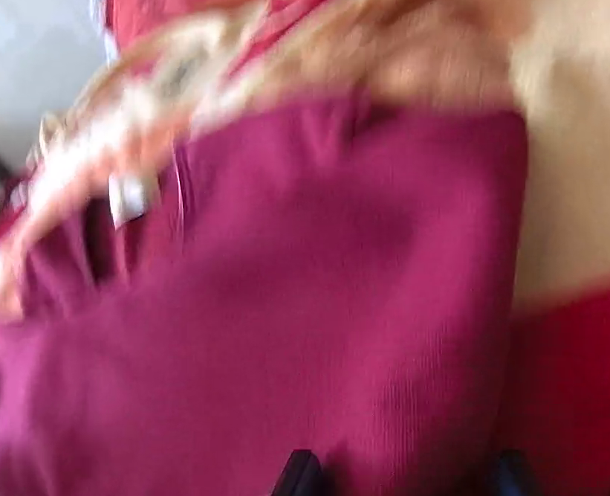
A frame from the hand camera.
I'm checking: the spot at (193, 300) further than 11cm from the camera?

Yes.

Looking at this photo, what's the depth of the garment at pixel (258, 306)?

Somewhere near 16.8cm.

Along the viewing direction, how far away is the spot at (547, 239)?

Roughly 12.6cm from the viewpoint.

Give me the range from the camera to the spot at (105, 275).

Looks like 26.0cm.

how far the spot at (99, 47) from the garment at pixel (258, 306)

Straight line: 140.4cm.

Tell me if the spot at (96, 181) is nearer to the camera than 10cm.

No.

